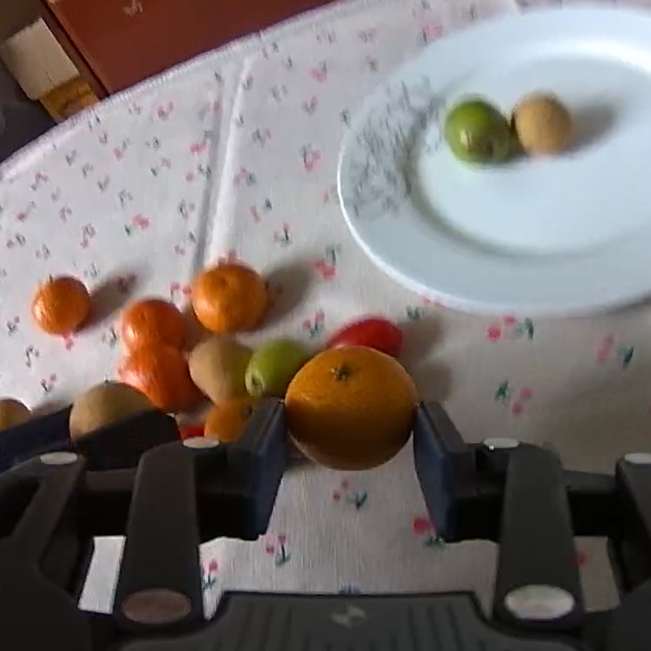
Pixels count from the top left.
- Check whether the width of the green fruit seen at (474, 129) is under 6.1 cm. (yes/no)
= Yes.
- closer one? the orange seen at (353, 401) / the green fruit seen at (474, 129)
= orange
